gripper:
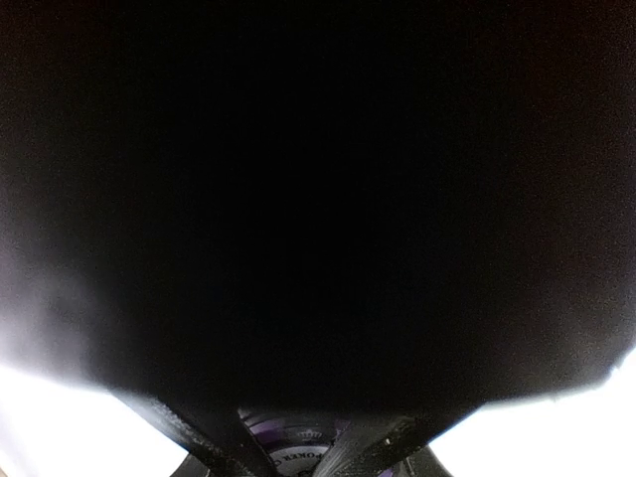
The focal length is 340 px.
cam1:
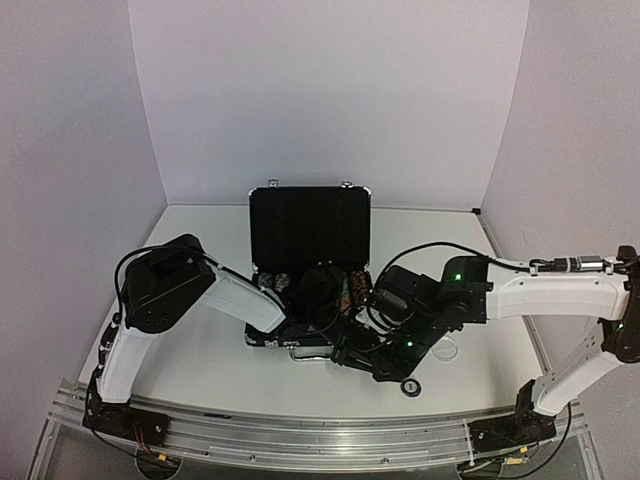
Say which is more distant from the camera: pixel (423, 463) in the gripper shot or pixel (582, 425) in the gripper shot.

pixel (582, 425) in the gripper shot

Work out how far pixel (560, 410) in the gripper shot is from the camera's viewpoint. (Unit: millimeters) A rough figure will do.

193

